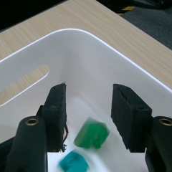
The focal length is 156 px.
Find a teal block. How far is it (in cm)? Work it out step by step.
Pixel: (74, 163)
Endpoints: (60, 161), (86, 161)
Span in the image = 86 - 60 = 26 px
Real span ≈ 3.8 cm
Depth = focal length * real span / span in the image = 156 * 3.8 / 26 = 22.8 cm
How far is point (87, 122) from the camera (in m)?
0.250
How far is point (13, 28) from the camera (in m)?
0.403
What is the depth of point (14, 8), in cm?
93.2
